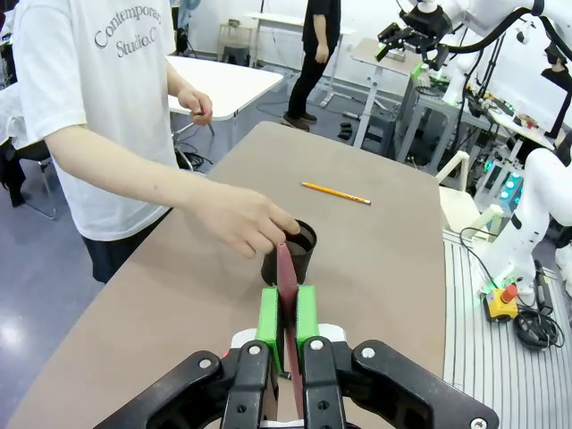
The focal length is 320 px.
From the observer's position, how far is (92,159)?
1.333 ft

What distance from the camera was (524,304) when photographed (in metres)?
0.752

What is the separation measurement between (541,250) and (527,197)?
7.555 ft

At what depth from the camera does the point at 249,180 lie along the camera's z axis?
78.5 cm

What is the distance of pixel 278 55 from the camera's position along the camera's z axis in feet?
12.961

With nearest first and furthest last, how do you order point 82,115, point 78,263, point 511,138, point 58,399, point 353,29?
point 58,399, point 82,115, point 78,263, point 511,138, point 353,29

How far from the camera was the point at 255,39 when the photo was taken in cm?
368.8

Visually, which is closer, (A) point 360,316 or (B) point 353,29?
(A) point 360,316

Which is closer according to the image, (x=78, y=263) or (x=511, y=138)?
(x=78, y=263)

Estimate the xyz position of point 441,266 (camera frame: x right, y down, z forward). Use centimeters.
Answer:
(34.6, 10.2, 67.2)

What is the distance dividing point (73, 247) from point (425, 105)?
2.586 m

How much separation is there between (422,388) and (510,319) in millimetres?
878

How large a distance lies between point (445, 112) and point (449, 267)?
1.805 meters

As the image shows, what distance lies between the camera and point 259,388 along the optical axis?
9.5 centimetres

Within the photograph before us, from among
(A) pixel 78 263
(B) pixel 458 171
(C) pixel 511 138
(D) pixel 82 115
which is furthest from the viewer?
(B) pixel 458 171

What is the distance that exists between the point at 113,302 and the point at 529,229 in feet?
3.186

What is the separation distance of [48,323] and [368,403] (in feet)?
5.705

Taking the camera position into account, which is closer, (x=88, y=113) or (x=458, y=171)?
(x=88, y=113)

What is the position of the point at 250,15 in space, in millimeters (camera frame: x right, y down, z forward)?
(-418, -2292, 3093)

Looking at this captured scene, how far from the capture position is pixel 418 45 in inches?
21.46

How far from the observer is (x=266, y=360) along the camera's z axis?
0.357ft

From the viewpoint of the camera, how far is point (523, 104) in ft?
6.364

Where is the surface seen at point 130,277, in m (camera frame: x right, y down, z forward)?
(-0.283, 0.100, 0.528)
